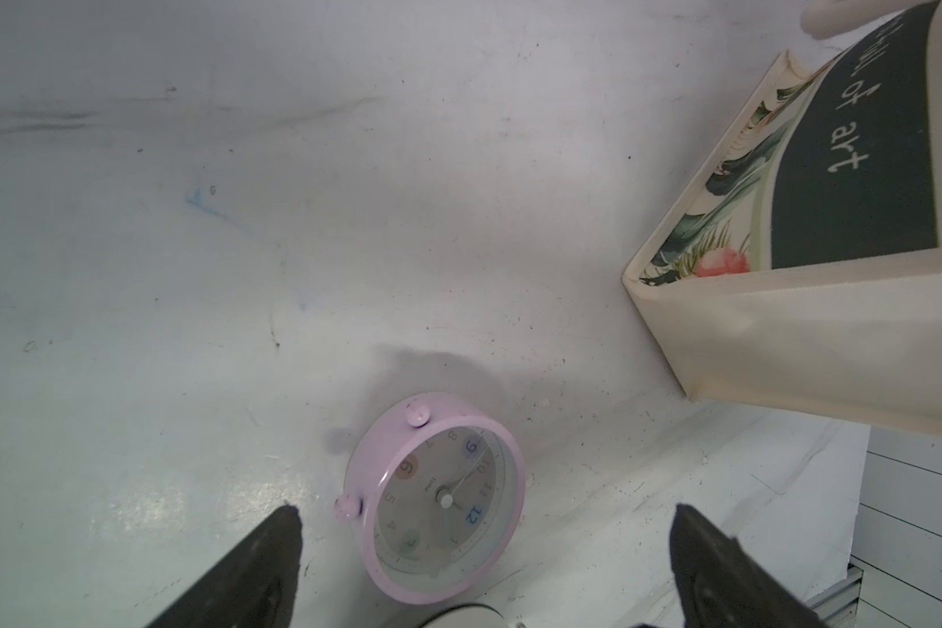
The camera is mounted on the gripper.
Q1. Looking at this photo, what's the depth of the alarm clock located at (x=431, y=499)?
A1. I'd say 18.6cm.

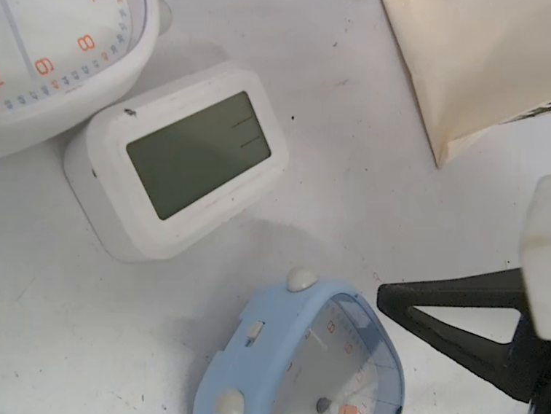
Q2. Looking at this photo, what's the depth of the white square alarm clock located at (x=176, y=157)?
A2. I'd say 18.8cm.

